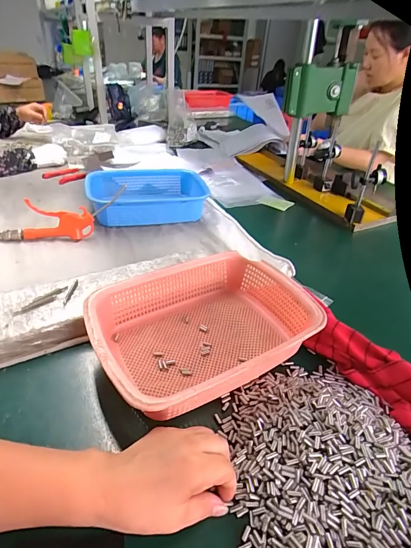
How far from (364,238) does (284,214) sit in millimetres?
220

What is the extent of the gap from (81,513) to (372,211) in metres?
0.869

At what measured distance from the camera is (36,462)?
287mm

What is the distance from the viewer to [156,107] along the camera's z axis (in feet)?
5.365

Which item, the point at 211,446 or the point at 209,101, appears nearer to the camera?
the point at 211,446

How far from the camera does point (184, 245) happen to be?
730 millimetres

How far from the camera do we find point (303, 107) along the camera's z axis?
90.6 centimetres

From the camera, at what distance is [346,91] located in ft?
2.995

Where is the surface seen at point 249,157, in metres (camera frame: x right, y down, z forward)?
(0.160, -0.430, 1.240)

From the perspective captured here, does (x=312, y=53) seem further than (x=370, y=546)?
Yes

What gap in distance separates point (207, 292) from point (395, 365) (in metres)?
0.298

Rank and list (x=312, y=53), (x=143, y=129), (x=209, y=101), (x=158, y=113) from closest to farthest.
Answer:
(x=312, y=53), (x=143, y=129), (x=158, y=113), (x=209, y=101)

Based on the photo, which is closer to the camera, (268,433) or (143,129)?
(268,433)

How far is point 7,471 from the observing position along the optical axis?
27.7 cm

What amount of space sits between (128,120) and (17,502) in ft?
4.917

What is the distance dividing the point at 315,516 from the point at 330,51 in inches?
41.96

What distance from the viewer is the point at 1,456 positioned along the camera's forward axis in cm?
28.6

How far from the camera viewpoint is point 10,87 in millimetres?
1816

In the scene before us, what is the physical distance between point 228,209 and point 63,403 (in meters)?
0.676

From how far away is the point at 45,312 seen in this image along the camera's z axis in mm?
485

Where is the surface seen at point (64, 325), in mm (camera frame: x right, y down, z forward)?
(-198, 73, 475)

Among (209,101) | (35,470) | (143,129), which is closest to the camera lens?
(35,470)

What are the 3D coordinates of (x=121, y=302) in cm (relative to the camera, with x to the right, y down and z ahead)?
(-12.5, 4.3, 50.4)
